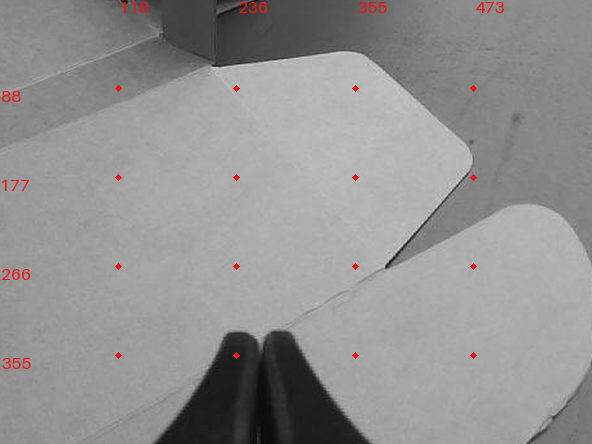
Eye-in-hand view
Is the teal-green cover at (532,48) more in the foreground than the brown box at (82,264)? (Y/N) N
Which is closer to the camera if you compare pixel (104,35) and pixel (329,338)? The closer one is pixel (329,338).
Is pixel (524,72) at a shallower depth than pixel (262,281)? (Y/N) N
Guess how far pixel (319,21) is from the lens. It's about 0.491 meters away.
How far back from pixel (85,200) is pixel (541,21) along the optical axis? That's about 0.122 meters.
